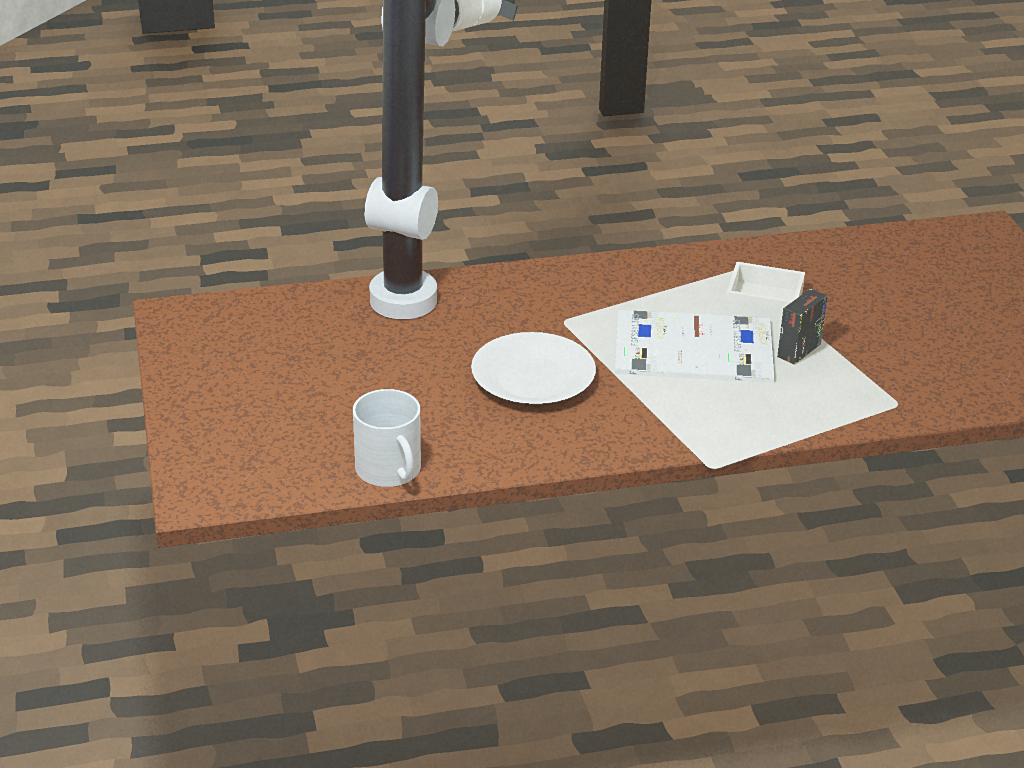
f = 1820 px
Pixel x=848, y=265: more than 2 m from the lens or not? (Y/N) Y
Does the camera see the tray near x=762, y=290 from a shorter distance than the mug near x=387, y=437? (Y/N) N
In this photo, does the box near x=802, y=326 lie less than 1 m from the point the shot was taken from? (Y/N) N
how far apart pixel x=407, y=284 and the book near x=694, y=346 0.44 m
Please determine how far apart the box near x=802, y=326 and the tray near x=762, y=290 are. 0.21 m
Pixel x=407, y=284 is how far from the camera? 2.77 m
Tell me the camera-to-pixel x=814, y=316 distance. 2.69 m
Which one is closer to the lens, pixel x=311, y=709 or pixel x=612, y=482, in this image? Pixel x=612, y=482
